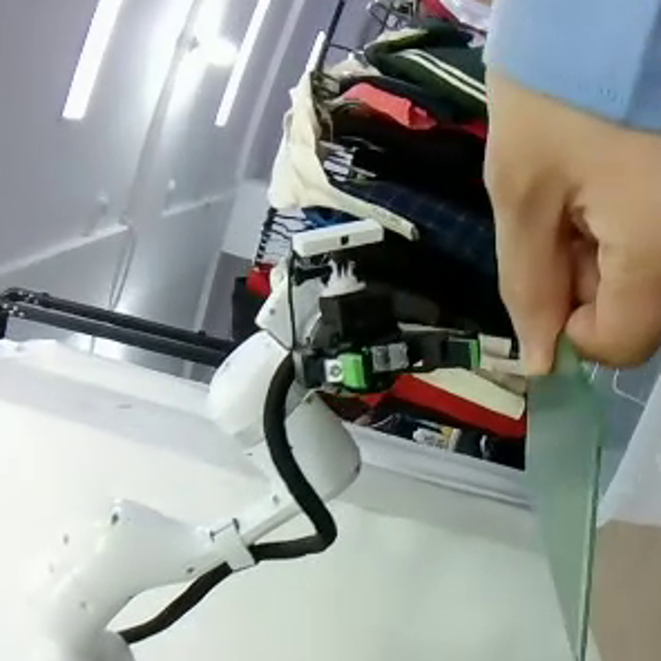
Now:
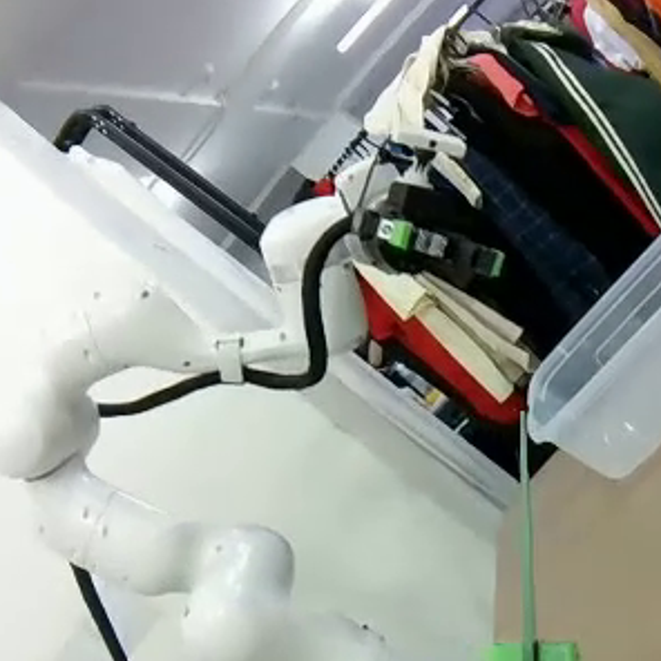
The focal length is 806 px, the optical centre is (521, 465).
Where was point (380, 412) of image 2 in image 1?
[405, 472]
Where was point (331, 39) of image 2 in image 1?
[207, 118]
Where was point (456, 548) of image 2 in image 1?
[533, 578]
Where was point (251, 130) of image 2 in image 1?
[169, 236]
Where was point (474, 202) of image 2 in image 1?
[410, 234]
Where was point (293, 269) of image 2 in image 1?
[255, 429]
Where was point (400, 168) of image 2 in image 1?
[321, 279]
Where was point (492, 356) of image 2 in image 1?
[490, 377]
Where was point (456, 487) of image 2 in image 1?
[509, 518]
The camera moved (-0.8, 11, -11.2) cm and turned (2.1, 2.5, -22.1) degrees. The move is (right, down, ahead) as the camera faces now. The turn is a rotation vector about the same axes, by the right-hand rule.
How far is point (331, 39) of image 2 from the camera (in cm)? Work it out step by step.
Same point in image 1: (207, 118)
Lens distortion: too large to triangulate
Estimated depth ≈ 449.4 cm
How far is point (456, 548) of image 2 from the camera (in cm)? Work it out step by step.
Same point in image 1: (533, 578)
Lens distortion: small
Corrected for the turn = (533, 578) rotated by (-2.1, -2.5, 22.1) degrees = (449, 597)
Shift in y = 597 - 548 = 49 px
Pixels from centre = 597 - 465 = 132 px
Depth = (focal length · move down - pixels from centre · move ahead) / shift = (806 · 11 - 132 · (-11.2)) / 49 = (8866 - (-1478.4)) / 49 = 10344.4 / 49 = 211.1 cm
